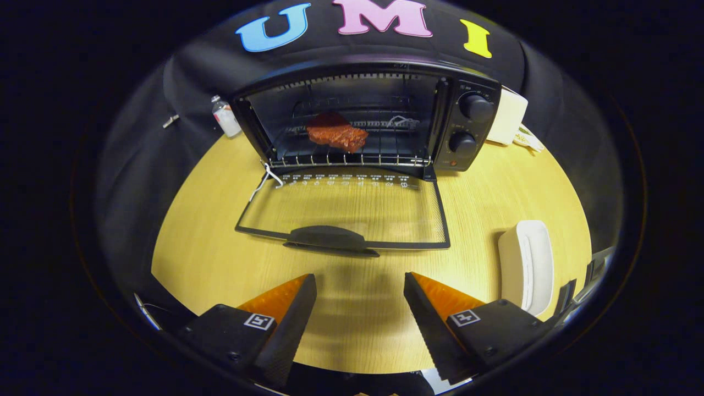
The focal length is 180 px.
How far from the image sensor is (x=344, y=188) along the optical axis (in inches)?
10.44

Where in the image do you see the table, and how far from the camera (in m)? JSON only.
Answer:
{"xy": [208, 231], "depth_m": 0.255}

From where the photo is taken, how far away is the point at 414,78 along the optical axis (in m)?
0.128

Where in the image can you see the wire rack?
[385, 144]

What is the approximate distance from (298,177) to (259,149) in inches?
3.43

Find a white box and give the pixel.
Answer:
(509, 116)

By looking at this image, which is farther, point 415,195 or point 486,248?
point 415,195

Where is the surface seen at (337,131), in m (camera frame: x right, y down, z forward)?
(-0.025, -0.105, 0.206)

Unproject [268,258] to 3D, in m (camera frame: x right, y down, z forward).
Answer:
(-0.124, 0.085, 0.221)

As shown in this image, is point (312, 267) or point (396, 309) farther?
point (312, 267)

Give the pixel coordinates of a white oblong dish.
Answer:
[526,264]

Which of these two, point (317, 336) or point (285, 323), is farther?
point (317, 336)

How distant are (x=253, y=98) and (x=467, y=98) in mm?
252

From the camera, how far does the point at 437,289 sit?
0.107m

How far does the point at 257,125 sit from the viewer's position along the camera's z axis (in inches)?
7.93

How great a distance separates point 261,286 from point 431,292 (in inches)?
8.45

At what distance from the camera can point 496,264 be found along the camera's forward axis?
0.170 meters

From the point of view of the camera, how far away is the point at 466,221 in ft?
0.701

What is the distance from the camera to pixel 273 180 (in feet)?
0.960

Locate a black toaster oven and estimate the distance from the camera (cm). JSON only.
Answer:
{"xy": [467, 124], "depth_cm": 15.9}

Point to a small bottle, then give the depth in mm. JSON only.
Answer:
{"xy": [225, 116], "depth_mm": 355}

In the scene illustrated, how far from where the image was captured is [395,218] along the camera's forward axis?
0.231 m

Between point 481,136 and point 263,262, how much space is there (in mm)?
350
